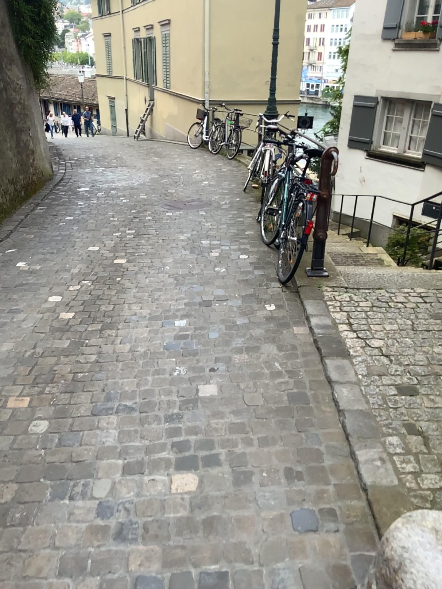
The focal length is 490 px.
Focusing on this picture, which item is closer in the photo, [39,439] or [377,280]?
[39,439]

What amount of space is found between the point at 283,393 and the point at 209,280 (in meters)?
1.61

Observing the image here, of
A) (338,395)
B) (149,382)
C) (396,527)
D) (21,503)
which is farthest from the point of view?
(149,382)

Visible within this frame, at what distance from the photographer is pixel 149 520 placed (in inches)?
67.8

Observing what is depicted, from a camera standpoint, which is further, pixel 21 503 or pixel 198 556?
pixel 21 503

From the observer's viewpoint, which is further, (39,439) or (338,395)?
(338,395)

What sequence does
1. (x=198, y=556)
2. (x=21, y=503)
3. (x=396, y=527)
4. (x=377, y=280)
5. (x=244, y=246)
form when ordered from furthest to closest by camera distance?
(x=244, y=246) → (x=377, y=280) → (x=21, y=503) → (x=198, y=556) → (x=396, y=527)

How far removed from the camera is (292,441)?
208 cm

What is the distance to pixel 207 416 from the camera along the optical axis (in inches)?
89.2

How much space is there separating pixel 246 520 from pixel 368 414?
796 mm

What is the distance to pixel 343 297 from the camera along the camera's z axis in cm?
341

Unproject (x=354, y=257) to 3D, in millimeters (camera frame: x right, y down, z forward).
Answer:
(1208, -273, 4383)

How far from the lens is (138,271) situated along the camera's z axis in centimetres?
409

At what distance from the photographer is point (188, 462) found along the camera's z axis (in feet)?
6.49

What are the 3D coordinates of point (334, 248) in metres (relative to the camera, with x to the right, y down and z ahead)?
(1.10, -0.38, 4.70)

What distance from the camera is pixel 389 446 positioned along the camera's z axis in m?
2.00

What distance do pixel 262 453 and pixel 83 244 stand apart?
3.43 m

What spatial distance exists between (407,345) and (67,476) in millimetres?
1905

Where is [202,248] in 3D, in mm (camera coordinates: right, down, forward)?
(-168, -380, 4676)

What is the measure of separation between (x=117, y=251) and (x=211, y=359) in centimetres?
223

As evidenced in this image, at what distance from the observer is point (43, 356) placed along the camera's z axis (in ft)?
9.22

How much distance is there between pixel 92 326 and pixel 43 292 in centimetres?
81

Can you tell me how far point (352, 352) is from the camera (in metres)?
2.70
